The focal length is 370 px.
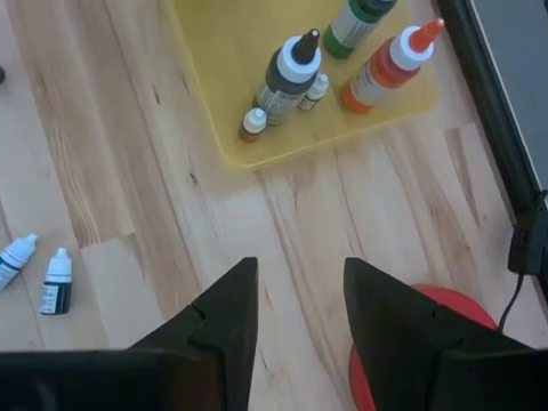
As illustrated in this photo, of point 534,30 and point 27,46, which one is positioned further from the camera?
point 534,30

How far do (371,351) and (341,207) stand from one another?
262 mm

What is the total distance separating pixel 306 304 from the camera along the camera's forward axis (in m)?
0.323

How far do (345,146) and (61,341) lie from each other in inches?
11.37

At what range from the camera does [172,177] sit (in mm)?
310

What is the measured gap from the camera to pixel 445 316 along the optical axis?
0.226 feet

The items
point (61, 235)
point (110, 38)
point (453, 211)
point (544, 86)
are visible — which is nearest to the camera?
point (61, 235)

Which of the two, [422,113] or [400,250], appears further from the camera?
[422,113]

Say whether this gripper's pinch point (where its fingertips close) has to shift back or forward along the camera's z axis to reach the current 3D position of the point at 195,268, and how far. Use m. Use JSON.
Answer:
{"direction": "forward", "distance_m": 0.196}

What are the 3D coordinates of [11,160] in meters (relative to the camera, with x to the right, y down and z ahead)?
(-0.206, -0.035, 0.284)

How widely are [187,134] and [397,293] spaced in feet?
0.890

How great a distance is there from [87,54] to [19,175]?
11.4 cm

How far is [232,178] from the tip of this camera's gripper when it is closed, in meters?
0.221

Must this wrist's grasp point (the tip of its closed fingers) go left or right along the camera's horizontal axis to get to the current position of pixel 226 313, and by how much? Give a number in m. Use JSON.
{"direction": "left", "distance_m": 0.017}

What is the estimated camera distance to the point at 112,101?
0.307m

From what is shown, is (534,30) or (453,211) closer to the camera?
(453,211)

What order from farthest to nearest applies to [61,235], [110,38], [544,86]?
1. [544,86]
2. [110,38]
3. [61,235]

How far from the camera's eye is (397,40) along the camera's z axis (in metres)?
0.272

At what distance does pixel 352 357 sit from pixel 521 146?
27.0 centimetres

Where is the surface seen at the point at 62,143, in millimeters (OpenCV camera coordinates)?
(-171, -50, 294)

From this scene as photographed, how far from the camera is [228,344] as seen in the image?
2.54 inches

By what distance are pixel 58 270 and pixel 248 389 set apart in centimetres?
23.8

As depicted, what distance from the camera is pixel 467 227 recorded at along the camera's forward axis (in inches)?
14.53

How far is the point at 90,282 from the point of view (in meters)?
0.286

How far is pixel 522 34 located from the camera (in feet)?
4.934

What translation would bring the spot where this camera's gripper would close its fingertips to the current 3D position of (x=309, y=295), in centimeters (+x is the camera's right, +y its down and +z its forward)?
(2.3, 5.9, 21.5)

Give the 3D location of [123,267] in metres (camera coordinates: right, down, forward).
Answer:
(-0.120, 0.050, 0.293)
